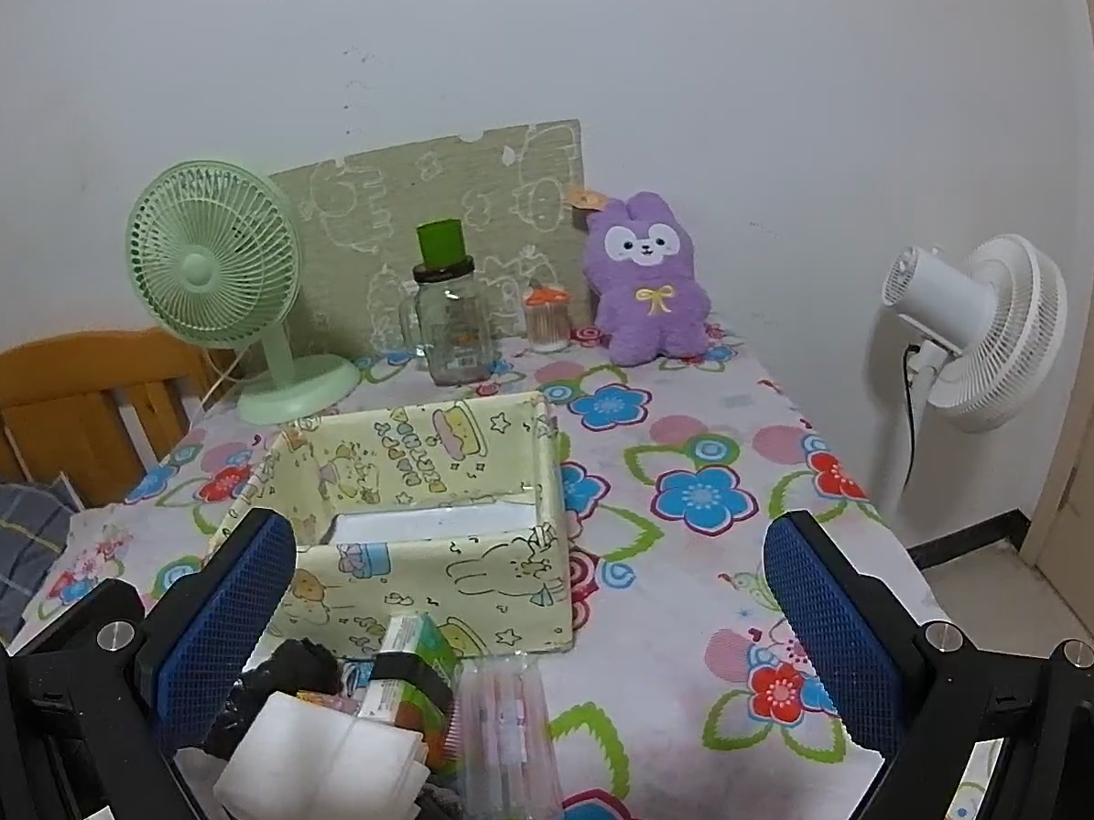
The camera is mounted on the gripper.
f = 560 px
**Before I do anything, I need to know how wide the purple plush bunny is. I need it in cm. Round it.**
12

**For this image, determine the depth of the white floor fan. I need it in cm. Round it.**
56

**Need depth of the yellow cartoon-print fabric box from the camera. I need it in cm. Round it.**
27

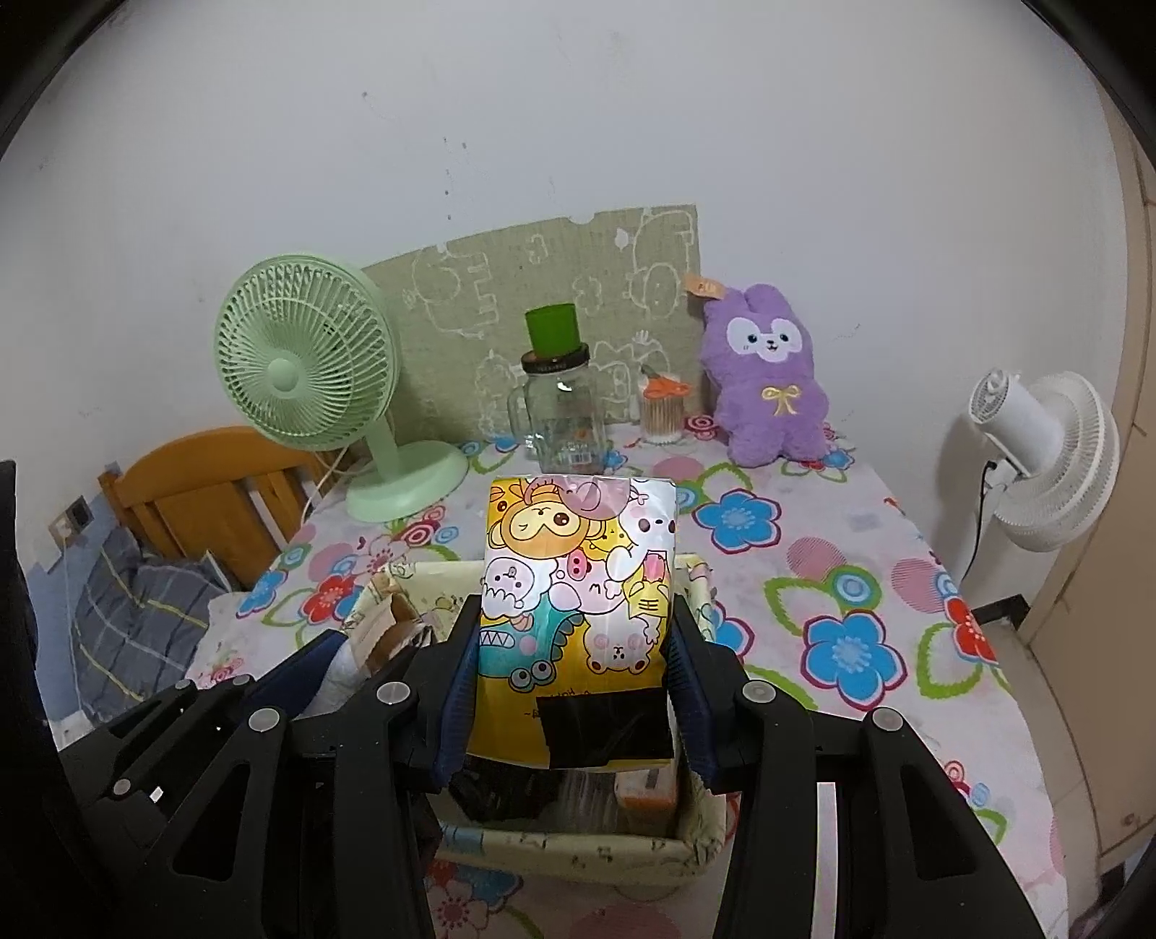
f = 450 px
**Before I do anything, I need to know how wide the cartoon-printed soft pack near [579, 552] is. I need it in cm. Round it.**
4

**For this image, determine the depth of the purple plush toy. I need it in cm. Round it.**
44

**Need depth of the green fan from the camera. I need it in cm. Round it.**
34

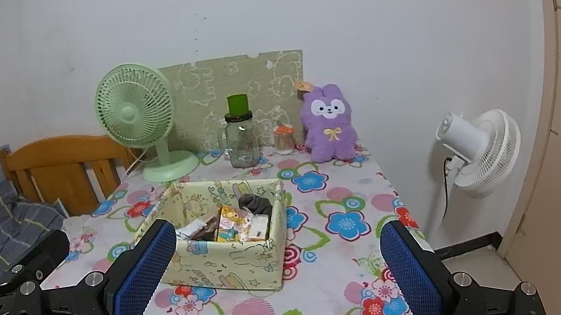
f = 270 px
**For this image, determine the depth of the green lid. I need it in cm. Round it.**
65

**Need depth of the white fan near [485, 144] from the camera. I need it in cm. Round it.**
61

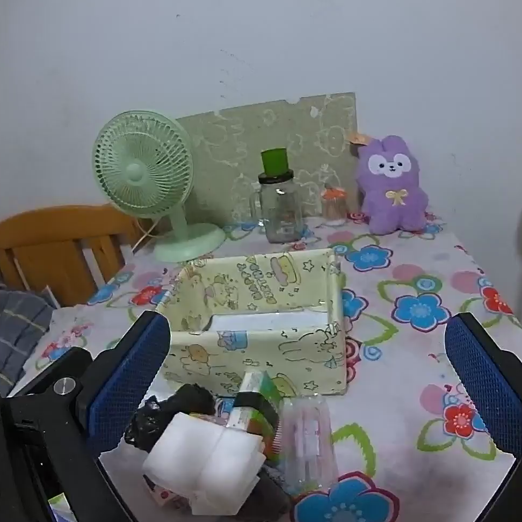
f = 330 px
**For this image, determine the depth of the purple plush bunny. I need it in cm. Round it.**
65

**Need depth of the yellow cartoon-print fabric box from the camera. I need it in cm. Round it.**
43

